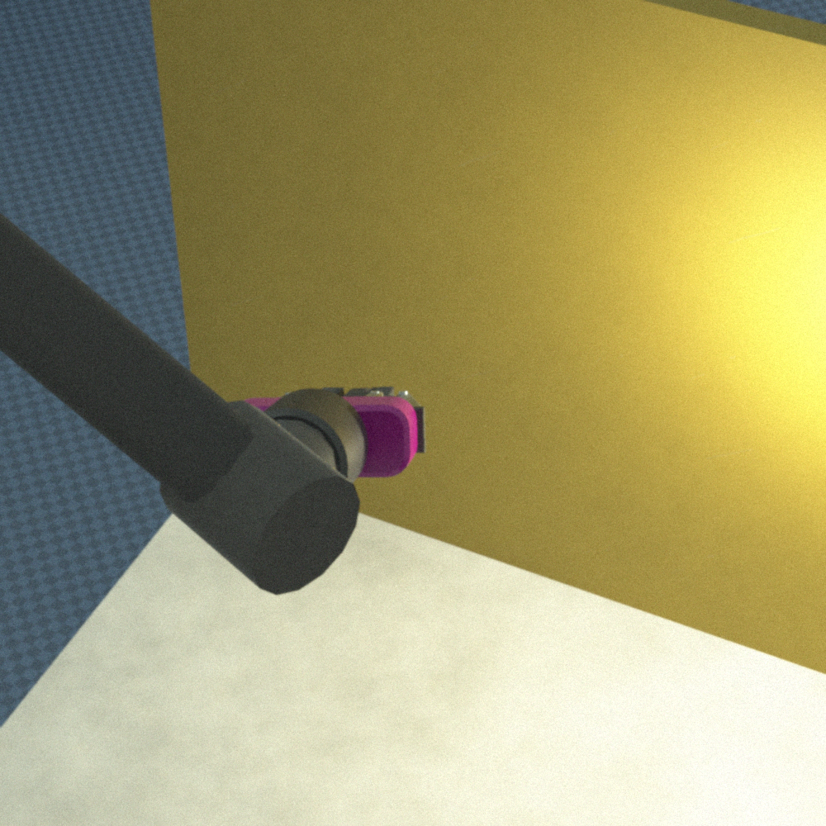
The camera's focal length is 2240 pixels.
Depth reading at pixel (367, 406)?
3.5 ft
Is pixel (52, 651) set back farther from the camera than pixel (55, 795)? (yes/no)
yes
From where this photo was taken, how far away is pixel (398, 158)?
4.6 ft
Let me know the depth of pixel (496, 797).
4.8 ft
